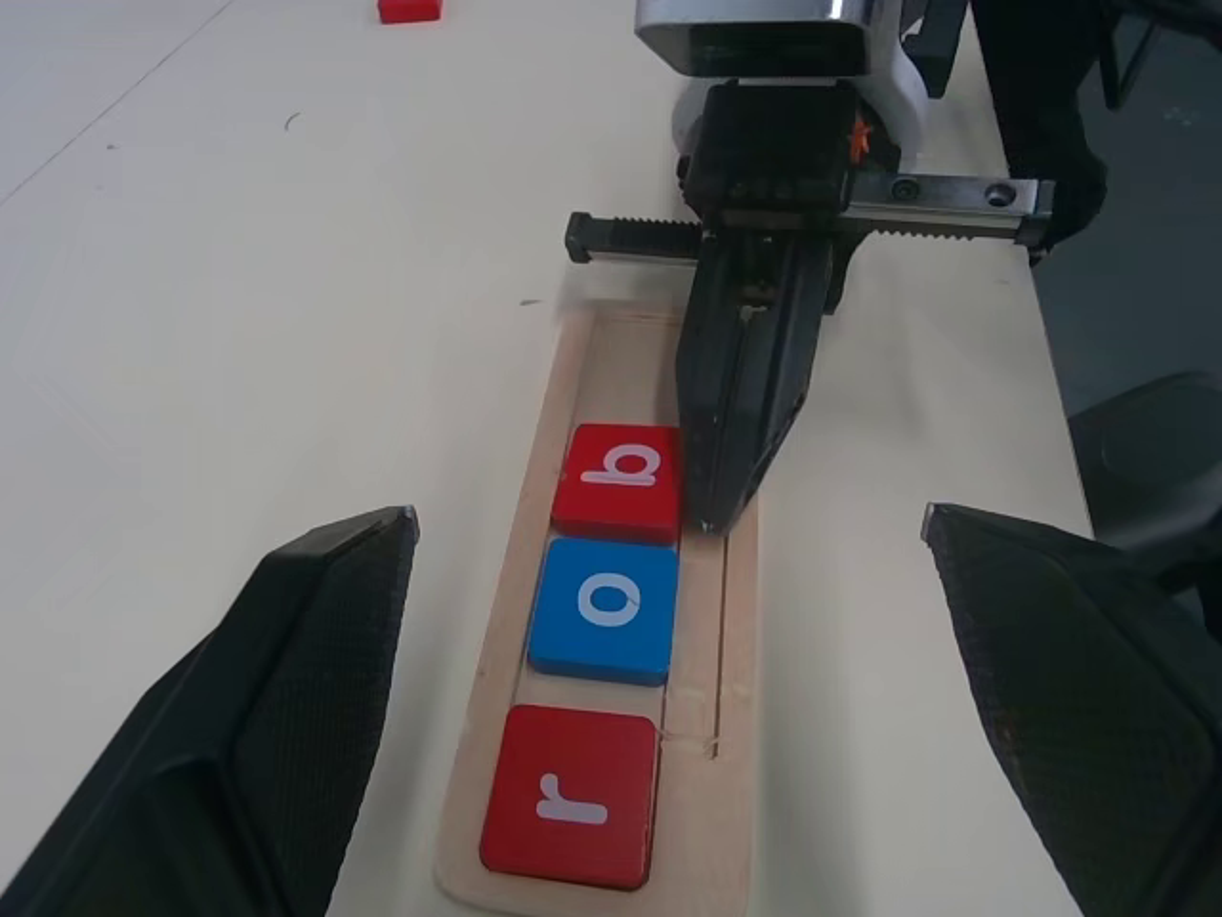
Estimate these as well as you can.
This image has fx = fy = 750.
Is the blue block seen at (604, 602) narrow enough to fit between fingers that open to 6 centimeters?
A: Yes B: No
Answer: A
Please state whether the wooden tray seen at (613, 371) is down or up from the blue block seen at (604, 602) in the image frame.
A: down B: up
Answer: B
